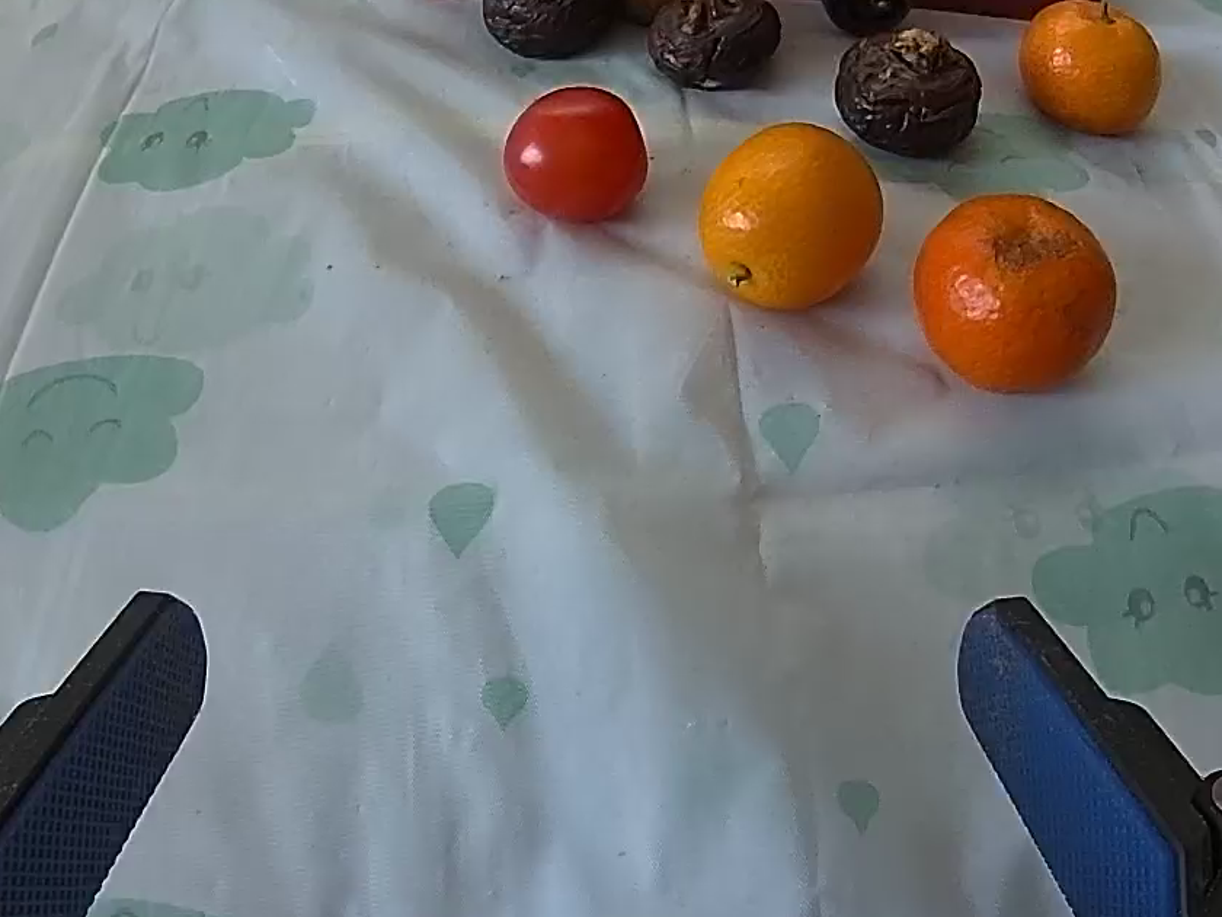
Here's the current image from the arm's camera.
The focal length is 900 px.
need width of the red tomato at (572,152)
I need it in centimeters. Around 3.1 cm, I'd say.
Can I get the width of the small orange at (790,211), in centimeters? Around 3.9 cm across.
